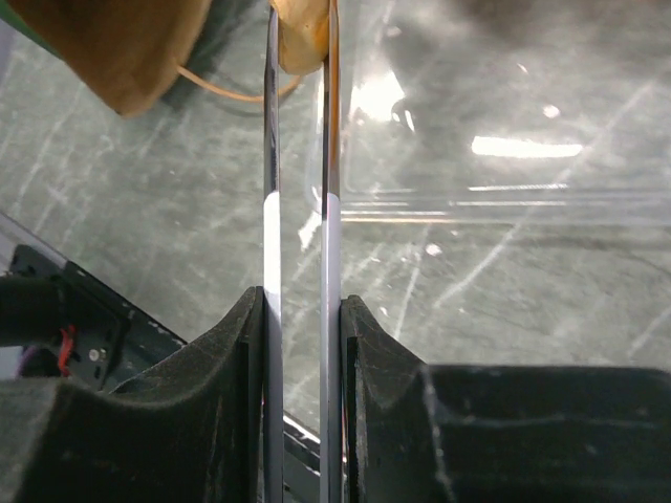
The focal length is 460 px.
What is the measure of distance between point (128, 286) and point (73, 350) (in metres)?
0.082

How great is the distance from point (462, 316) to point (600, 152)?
10.8 centimetres

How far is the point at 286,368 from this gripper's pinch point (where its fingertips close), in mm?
167

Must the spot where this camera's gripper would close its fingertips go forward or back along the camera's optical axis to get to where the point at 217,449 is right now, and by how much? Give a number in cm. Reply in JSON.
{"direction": "back", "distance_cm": 7.8}

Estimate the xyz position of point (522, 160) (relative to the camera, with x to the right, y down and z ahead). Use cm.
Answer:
(10.0, -4.8, 24.3)

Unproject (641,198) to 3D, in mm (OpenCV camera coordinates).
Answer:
(144, -25, 215)

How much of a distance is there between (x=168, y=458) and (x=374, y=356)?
0.155 ft

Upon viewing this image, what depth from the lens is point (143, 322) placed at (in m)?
0.378

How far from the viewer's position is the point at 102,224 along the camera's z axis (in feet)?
1.379

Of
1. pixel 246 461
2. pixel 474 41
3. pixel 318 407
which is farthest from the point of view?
pixel 318 407

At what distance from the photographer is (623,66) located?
0.224 m

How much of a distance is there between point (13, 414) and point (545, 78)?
26.9 cm

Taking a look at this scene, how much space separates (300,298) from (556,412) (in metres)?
0.275

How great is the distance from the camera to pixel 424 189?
26.9 centimetres

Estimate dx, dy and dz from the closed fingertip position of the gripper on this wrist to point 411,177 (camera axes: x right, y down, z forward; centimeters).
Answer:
(5.4, -6.2, 12.4)

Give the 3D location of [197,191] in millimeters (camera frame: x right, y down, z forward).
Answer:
(-110, -48, 362)

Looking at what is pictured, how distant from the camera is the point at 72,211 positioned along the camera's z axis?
0.446 meters

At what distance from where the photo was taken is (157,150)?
390 millimetres

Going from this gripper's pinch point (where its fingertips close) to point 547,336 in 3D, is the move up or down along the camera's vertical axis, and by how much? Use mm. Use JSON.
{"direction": "down", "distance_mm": 25}

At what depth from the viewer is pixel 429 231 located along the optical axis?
0.265m

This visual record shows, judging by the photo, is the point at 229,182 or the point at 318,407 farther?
the point at 229,182

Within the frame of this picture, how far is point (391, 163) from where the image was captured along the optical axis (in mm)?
281

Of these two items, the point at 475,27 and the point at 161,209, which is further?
the point at 161,209

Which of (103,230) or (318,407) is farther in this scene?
(103,230)

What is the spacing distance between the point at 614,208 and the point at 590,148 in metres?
0.032

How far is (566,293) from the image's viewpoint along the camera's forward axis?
22.7 cm

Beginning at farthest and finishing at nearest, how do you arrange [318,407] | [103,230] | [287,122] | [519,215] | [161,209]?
[103,230]
[161,209]
[287,122]
[318,407]
[519,215]
